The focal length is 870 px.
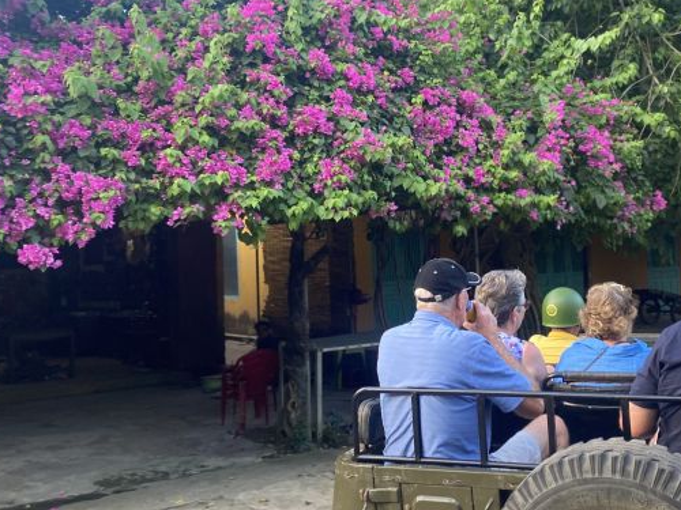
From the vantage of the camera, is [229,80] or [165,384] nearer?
[229,80]

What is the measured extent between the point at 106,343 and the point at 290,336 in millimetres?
5808

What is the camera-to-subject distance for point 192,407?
33.3ft

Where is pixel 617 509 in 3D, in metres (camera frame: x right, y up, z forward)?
(0.77, -0.70, 2.37)

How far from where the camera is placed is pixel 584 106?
327 inches

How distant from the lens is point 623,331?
12.5ft

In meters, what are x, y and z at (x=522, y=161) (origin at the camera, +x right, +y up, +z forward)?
(1.53, 0.79, 7.22)

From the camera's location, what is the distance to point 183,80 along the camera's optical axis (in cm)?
629

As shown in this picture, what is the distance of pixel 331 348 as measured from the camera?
27.1ft

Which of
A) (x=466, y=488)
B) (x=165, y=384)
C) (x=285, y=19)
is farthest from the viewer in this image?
(x=165, y=384)

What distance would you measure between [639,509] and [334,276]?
9393 mm

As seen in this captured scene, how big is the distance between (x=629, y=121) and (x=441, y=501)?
701 centimetres

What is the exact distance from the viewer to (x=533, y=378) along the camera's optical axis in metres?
3.68

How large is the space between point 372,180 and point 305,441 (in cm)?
275

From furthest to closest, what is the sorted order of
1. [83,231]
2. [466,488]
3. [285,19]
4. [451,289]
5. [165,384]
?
[165,384]
[285,19]
[83,231]
[451,289]
[466,488]

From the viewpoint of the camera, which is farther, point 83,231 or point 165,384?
point 165,384

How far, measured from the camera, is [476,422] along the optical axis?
10.6 feet

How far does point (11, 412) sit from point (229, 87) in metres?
5.67

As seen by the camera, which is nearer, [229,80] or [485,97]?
[229,80]

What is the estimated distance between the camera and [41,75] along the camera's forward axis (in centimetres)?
600

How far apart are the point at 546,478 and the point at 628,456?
252mm

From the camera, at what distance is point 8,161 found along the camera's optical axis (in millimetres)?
5695

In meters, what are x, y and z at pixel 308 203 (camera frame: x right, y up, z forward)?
(-0.22, 0.36, 6.08)
